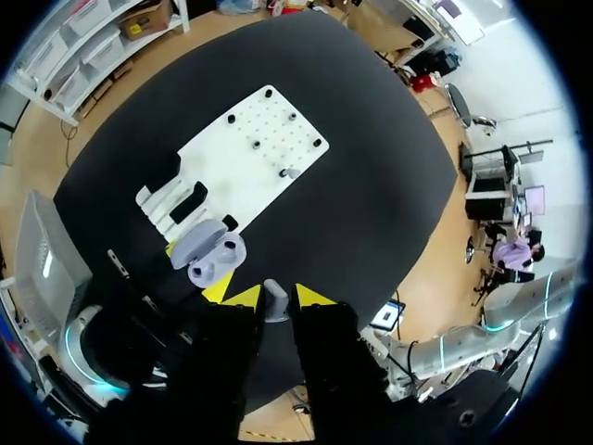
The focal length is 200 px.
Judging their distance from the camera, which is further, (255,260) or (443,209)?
(443,209)

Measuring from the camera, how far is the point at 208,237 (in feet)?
0.393

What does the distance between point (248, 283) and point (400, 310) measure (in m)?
1.001

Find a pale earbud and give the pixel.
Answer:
(274, 301)

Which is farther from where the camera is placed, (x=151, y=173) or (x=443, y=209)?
(x=443, y=209)

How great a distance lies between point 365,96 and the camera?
0.345m

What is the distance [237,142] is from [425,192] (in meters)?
0.432

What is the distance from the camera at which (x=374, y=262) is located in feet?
1.140

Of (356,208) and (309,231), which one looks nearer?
(309,231)

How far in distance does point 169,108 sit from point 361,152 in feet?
1.184

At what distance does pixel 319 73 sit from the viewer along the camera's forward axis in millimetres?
319

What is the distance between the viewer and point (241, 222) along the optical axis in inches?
11.13

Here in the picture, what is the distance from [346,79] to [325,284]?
42.0cm

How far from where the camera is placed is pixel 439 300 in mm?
1466

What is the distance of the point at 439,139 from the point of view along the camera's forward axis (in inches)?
16.28

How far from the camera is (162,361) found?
0.800 feet

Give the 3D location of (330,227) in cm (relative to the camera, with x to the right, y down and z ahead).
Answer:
(7.6, 1.9, 32.3)

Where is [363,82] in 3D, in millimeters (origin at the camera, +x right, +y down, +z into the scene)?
(180, -308, 346)
